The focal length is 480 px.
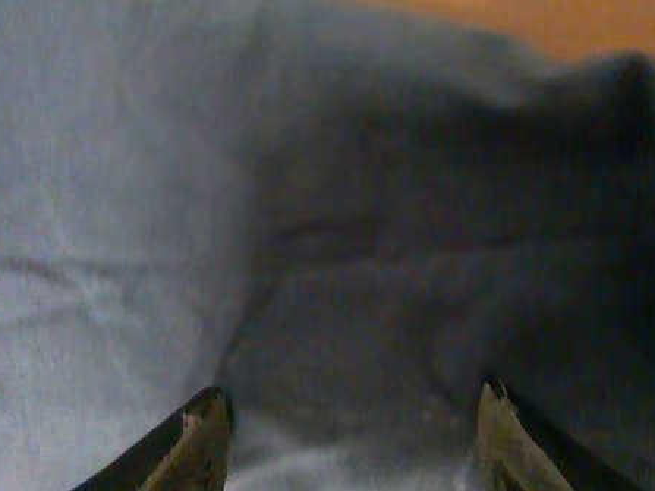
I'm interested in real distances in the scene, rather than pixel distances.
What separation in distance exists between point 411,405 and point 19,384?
0.298 ft

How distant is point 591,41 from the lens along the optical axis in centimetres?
9.1

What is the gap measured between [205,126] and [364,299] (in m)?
0.052

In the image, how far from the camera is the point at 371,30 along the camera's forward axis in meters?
0.099

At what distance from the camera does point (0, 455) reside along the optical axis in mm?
116

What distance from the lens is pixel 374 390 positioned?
10.1cm

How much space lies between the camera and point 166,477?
65mm

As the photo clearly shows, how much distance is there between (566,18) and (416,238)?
53 mm

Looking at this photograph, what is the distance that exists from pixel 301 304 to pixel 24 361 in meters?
0.067

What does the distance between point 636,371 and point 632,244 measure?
0.090 feet

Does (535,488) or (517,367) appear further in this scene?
(517,367)

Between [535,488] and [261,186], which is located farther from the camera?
[261,186]

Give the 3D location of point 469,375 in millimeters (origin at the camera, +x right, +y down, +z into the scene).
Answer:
(30, 28, 100)

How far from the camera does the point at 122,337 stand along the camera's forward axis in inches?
4.33

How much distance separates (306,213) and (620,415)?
0.080 meters

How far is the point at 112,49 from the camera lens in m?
0.107

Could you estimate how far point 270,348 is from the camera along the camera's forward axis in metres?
0.105

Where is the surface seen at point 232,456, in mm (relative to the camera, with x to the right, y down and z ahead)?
(-20, 46, 103)

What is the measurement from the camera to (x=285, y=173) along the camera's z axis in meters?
0.105

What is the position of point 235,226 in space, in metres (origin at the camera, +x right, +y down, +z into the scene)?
(-0.020, -0.004, 0.108)

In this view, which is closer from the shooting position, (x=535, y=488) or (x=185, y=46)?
(x=535, y=488)
